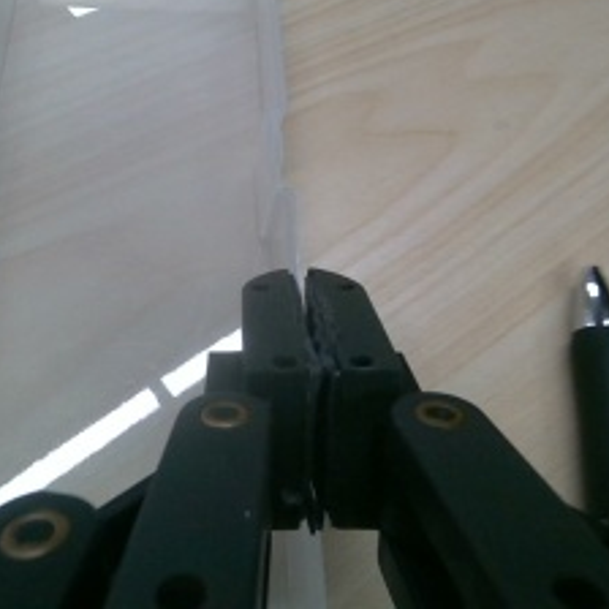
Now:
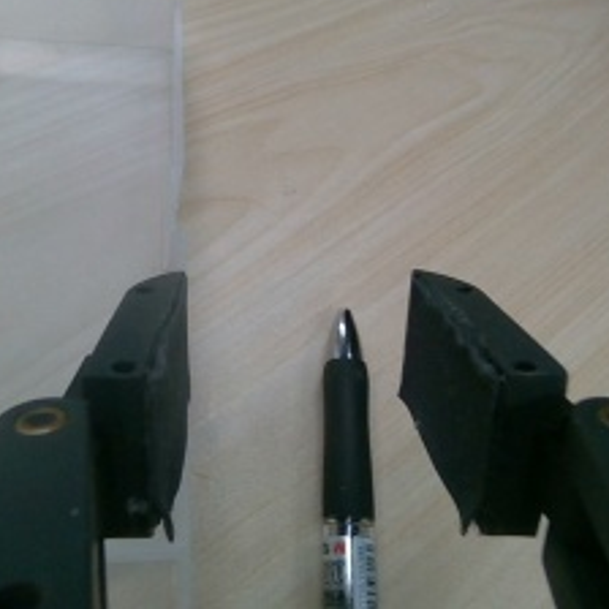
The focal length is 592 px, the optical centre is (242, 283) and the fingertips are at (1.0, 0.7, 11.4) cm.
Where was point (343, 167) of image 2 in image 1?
[562, 97]
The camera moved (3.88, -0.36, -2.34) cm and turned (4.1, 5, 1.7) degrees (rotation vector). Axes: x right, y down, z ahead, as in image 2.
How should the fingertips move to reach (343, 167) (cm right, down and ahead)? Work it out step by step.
Match in image 1: (562, 97)
Lens distortion: small
Without the rotation = (562, 97) rotated by (-4.1, -5, -1.7) degrees = (488, 141)
Shift in x = 488 - 343 = 145 px
Pixels from centre = 488 - 242 = 246 px
Depth = (focal length · move right - pixels from centre · move ahead) / shift = (592 · 3.88 - 246 · (-2.34)) / 145 = (2296.96 - (-575.64)) / 145 = 2872.6 / 145 = 19.8 cm
Right of the camera = (x - centre x) · depth / focal length = (343 - 242) · 19.8 / 592 = 3.4 cm
Down from the camera = (y - centre y) · depth / focal length = (167 - 283) · 19.8 / 592 = -3.9 cm
Offset = (right, down, depth) - fingertips = (3.4, -3.9, 19.8) - (1.0, 0.7, 11.4) = (2.4, -4.6, 8.4) cm
Between the fingers? no
